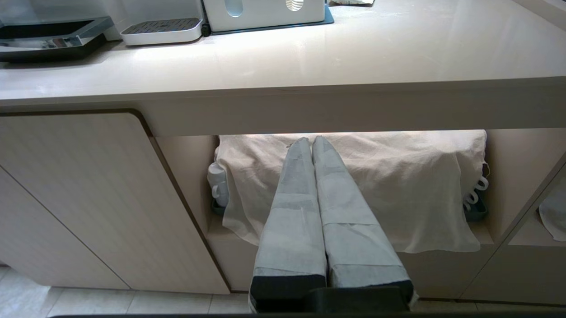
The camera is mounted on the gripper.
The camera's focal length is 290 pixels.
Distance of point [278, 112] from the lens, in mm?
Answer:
About 519 mm
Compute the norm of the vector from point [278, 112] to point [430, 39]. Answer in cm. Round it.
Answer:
About 34 cm
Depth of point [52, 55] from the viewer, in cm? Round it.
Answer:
About 66 cm
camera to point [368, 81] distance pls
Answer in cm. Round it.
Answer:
About 47 cm
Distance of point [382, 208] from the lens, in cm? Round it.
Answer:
About 79 cm
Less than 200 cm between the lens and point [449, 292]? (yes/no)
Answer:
Yes
